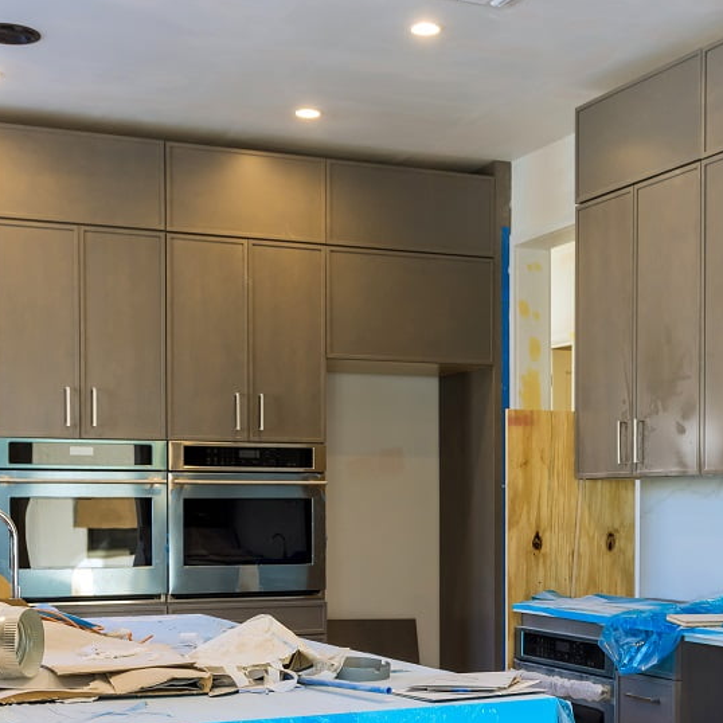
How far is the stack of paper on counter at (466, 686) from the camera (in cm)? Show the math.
Opposite edges: (392, 692), (534, 679)
Actual size ≈ 27.2 cm
Apparent size = √((534 - 392)² + (692 - 679)²) = 143 px
Focal length ≈ 1360 px
Depth = focal length × actual size / apparent size = 1360 × 27.2 / 143 = 258.7 cm
